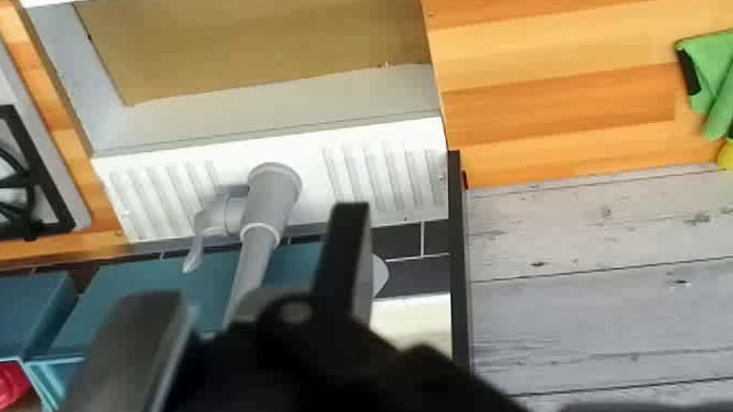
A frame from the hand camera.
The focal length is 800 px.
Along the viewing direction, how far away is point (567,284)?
Approximately 60.9 cm.
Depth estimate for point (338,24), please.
Approximately 75.0 cm.
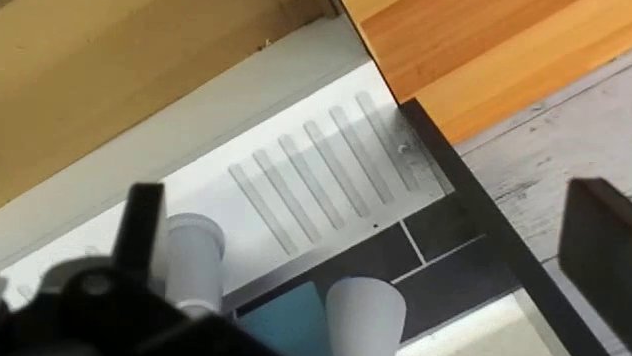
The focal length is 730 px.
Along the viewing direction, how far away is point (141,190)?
Approximately 14.5 cm.
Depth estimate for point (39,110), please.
Approximately 51.6 cm.
